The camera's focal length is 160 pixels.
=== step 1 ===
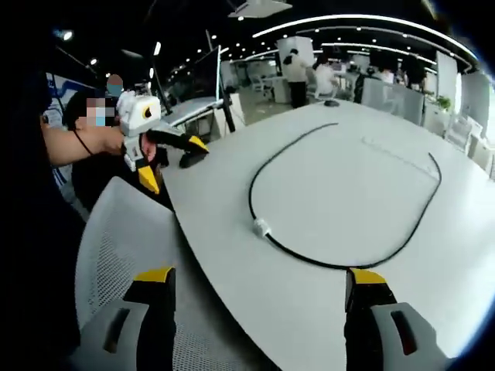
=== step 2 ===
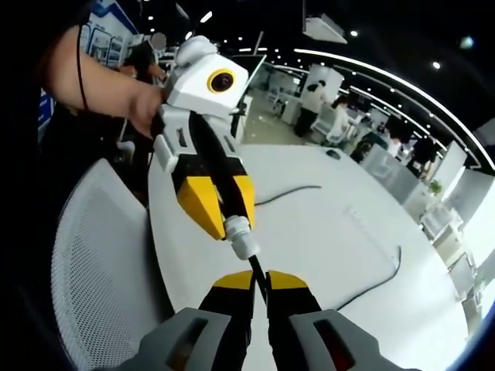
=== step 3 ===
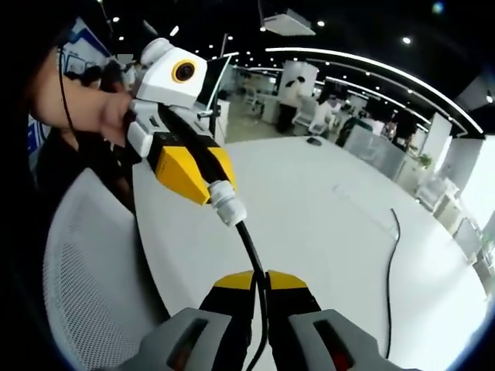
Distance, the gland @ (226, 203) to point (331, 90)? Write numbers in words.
Three thousand five hundred nine millimetres
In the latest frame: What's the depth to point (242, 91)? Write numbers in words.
Four thousand six hundred twenty-five millimetres
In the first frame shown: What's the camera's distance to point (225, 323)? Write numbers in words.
One hundred sixty-three millimetres
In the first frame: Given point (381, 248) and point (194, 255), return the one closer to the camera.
Point (381, 248)
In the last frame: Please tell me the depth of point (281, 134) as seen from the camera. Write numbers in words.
Three thousand two hundred ninety millimetres
